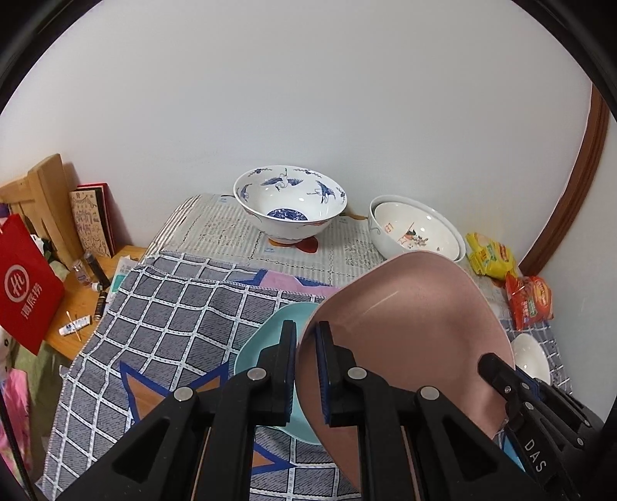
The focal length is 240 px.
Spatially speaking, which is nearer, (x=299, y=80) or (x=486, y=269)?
(x=299, y=80)

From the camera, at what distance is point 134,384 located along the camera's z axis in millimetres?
175

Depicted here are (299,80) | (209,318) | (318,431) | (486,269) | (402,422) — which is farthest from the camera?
(486,269)

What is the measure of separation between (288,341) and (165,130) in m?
0.503

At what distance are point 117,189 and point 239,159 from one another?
36.3cm

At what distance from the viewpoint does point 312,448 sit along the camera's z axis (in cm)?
18.1

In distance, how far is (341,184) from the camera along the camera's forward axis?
0.453 meters

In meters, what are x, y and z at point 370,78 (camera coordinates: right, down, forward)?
(0.112, -0.326, 0.299)

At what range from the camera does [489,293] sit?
39.2 cm

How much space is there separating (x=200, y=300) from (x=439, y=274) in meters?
0.264

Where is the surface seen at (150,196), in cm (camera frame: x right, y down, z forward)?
(-37.7, -17.6, 47.3)

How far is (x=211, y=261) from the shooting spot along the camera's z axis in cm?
33.4

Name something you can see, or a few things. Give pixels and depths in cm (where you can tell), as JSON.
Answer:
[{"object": "teal plate", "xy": [270, 339]}, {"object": "checked cloth", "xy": [174, 308], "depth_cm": 26.3}]

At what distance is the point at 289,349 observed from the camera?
0.095 metres

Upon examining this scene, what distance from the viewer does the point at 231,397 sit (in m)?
0.063

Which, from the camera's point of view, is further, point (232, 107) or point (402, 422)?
point (232, 107)

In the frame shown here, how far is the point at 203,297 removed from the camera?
0.927ft

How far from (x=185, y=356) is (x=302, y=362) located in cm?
16.6
